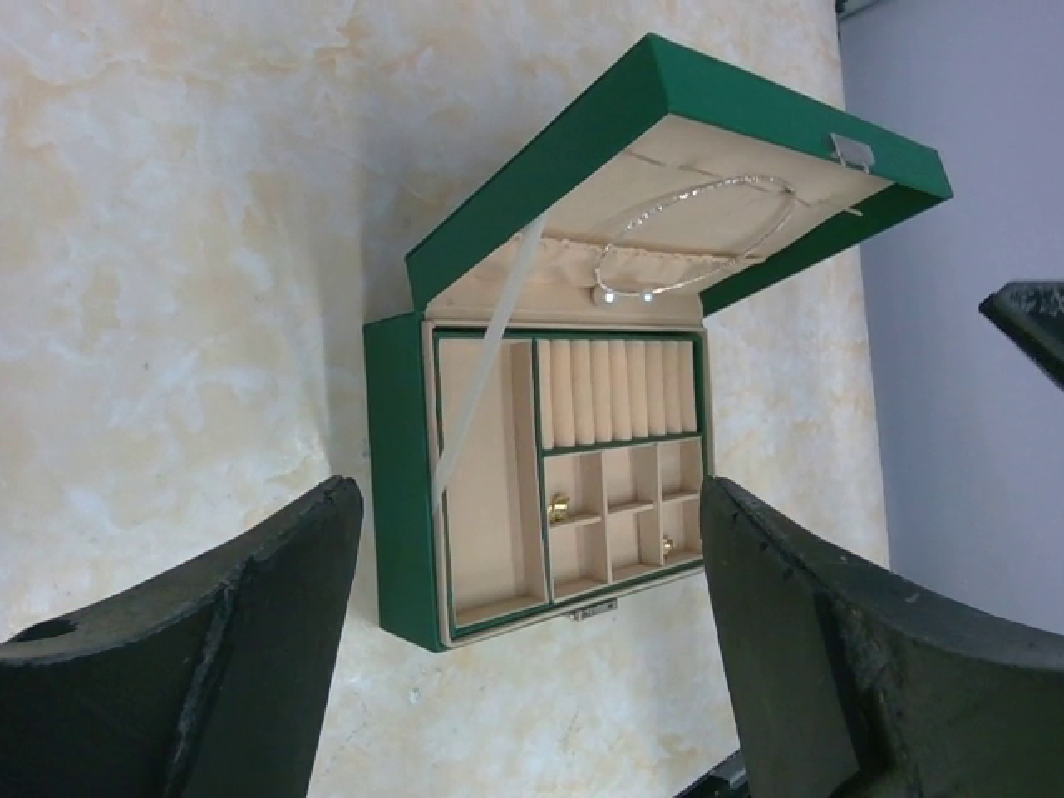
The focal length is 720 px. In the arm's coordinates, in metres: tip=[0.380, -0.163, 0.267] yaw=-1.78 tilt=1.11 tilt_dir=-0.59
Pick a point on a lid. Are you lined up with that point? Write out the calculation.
Lid: at (704, 182)
Going straight down, the gripper lands at: (214, 485)
Offset right in the image ≈ 0.163 m
Offset up in the image ≈ 0.139 m
Image right, in the arm's axes = (cos(yaw), sin(yaw)) = (cos(-1.78), sin(-1.78)) = (-0.208, -0.978)
Image up, in the arm's axes = (-sin(yaw), cos(yaw)) = (0.978, -0.208)
Move = offset right × image right + offset up × image up = 0.163 × (-0.208, -0.978) + 0.139 × (0.978, -0.208) = (0.102, -0.188) m
Goal = tip + move = (0.380, -0.163) + (0.102, -0.188) = (0.482, -0.351) m
Length of the move = √(0.102² + (-0.188)²) = 0.214 m
Lined up (within 0.02 m)? 0.214 ≥ 0.02, so no
